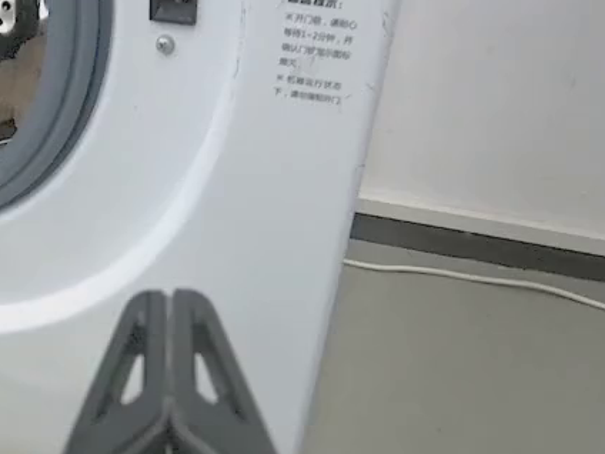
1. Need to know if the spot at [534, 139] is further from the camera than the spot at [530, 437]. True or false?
True
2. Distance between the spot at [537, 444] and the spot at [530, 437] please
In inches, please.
0.4
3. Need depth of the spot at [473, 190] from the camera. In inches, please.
37.3
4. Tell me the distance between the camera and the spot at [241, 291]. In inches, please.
15.2
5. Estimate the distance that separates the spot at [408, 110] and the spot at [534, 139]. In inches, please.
5.7
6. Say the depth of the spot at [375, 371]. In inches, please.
32.2
